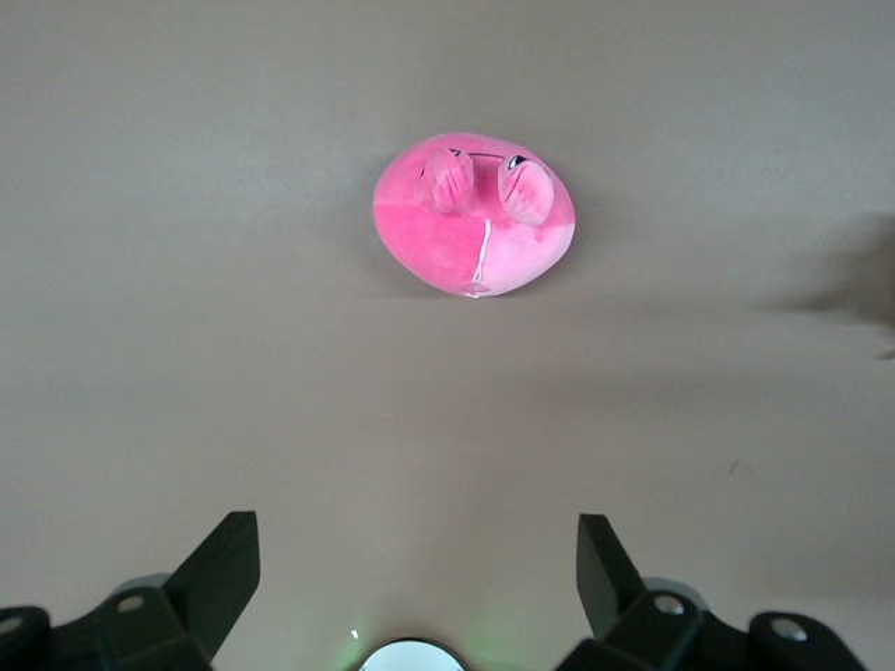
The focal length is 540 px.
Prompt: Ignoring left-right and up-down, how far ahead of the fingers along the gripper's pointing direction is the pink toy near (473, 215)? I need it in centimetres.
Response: 29.4cm

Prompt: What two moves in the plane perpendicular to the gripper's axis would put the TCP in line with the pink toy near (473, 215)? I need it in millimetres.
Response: 27mm right, then 140mm up

